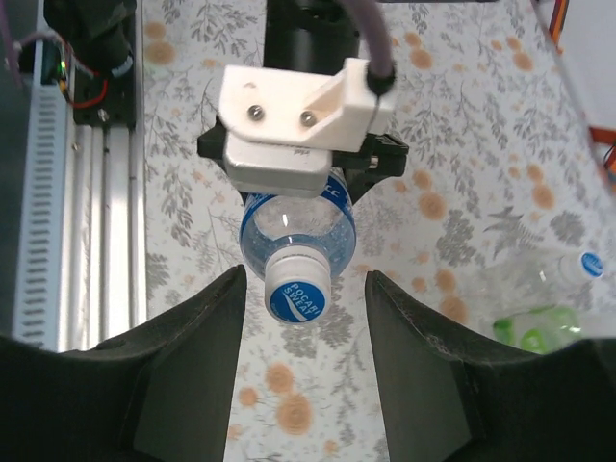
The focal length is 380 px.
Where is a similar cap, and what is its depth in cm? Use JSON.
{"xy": [590, 265], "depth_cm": 36.0}
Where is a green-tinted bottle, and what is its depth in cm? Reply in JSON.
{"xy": [535, 329], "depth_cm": 40.6}
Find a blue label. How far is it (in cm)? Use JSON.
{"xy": [335, 191], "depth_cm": 20.5}
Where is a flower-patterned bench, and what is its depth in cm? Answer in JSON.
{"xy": [462, 125], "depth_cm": 59.4}
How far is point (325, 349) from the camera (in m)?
0.44
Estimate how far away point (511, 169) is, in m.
0.59
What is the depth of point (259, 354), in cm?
42.6
